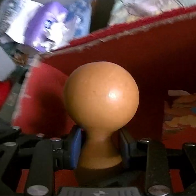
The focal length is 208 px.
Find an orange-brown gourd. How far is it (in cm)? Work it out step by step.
Pixel: (102, 105)
Edges: (96, 62), (112, 171)
Size in pixels = sqrt((112 - 96)^2 + (171 - 62)^2) = 110 px
Physical size: about 6.8 cm
Depth = focal length * physical size / size in pixels = 208 * 6.8 / 110 = 12.9 cm
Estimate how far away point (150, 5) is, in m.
0.363
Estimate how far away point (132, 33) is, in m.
0.160
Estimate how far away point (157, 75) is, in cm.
20.4
